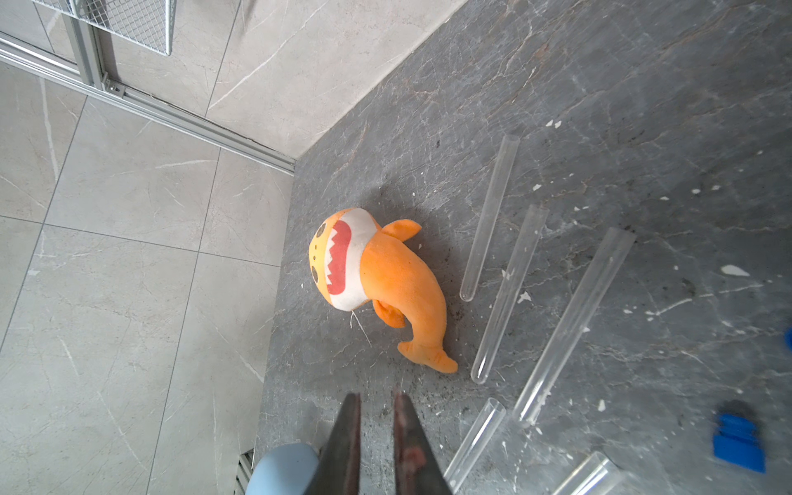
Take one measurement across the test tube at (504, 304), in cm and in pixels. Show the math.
Real size ≈ 15.3 cm
Edge pixels: (476, 383), (539, 207)
Apparent size = sqrt((539 - 476)^2 + (383 - 207)^2) = 187 px
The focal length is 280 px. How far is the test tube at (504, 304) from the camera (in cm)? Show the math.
Distance from the camera = focal length * real size / apparent size = 280 * 15.3 / 187 = 22.9 cm
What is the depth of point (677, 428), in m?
0.155
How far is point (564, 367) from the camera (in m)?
0.201
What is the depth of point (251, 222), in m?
0.730
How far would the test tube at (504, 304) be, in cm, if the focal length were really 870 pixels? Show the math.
Distance from the camera = focal length * real size / apparent size = 870 * 15.3 / 187 = 71.2 cm
